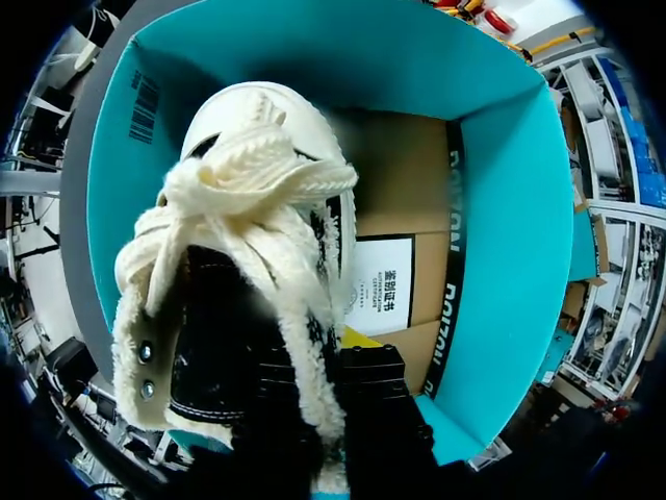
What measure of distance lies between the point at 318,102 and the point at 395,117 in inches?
3.46

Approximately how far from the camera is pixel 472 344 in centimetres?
19.4

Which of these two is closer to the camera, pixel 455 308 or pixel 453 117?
pixel 453 117

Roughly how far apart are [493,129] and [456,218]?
112 mm

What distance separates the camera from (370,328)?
0.241 m

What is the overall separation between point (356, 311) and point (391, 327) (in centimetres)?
5.2

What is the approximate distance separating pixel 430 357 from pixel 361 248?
0.190 m

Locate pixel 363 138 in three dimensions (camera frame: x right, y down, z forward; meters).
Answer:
(0.030, -0.114, 0.206)

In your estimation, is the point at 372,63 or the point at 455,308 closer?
the point at 372,63

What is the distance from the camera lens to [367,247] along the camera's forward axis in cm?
22.7

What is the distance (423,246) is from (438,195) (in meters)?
0.062

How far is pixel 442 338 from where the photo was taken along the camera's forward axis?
244 millimetres

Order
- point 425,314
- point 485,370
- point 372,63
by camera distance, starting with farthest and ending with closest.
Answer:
point 425,314 → point 485,370 → point 372,63

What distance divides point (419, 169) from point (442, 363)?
0.248 metres

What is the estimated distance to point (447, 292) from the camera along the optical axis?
0.785 feet

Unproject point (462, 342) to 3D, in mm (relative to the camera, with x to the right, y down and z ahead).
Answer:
(152, 112, 210)

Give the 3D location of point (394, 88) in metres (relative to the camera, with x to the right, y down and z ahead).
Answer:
(0.052, -0.138, 0.147)

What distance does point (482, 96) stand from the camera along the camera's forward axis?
129 millimetres

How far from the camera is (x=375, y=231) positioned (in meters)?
0.225

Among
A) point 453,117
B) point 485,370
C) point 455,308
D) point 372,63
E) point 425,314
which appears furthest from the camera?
point 425,314

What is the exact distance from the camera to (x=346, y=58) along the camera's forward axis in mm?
108

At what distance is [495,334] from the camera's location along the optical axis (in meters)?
0.165

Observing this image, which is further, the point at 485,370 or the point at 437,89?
the point at 485,370
